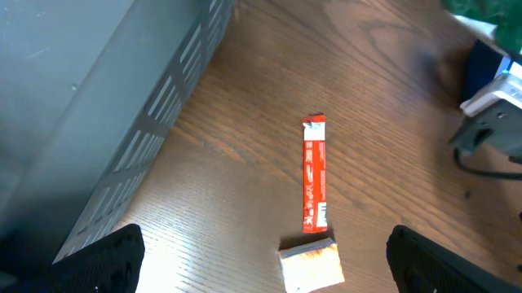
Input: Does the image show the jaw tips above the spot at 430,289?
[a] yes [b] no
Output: [a]
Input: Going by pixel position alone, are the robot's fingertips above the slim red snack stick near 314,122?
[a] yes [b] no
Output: [b]
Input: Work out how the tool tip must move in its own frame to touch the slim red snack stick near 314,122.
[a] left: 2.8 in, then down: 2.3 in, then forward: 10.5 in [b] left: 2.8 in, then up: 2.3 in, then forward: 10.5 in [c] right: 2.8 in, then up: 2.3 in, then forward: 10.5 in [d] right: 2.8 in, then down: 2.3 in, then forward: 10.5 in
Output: [d]
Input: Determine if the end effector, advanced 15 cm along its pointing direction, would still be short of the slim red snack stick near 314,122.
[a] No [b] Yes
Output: [b]
